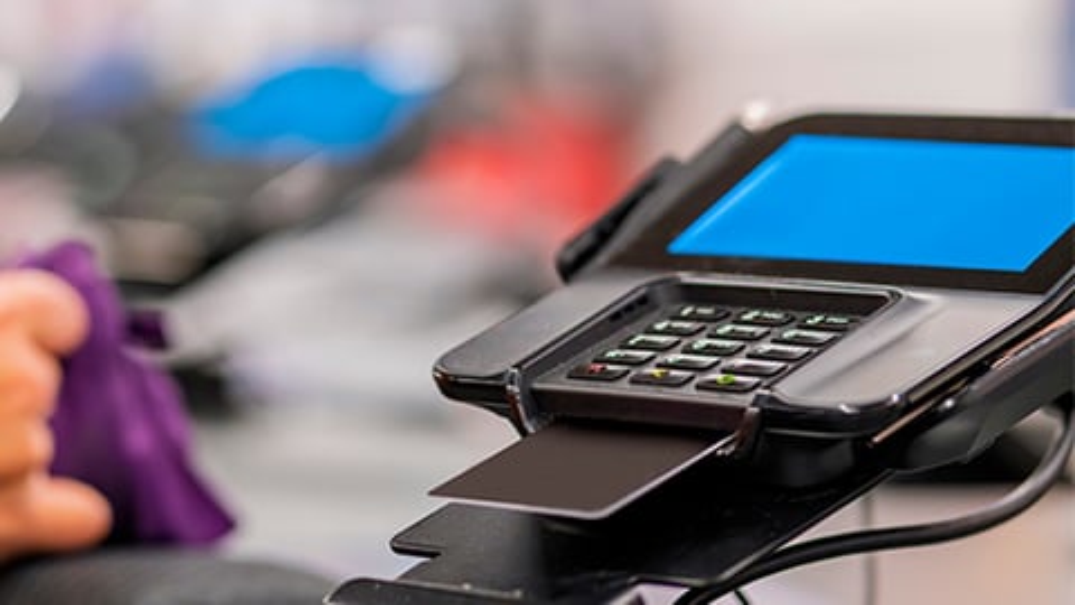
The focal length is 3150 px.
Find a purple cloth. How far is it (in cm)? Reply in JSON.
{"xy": [126, 420], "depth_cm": 108.0}
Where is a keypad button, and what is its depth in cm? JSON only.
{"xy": [805, 337], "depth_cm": 79.3}
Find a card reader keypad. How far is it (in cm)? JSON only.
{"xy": [715, 348], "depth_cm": 79.6}
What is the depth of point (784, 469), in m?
0.782
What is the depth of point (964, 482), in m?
1.330
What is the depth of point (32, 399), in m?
1.011
